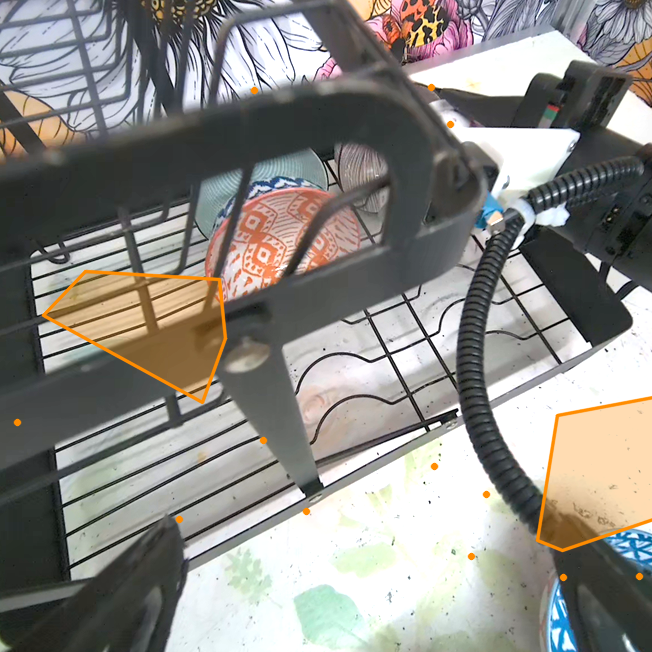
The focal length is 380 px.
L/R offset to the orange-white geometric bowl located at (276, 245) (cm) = left 7.7
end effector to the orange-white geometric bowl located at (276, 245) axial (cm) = 25.8
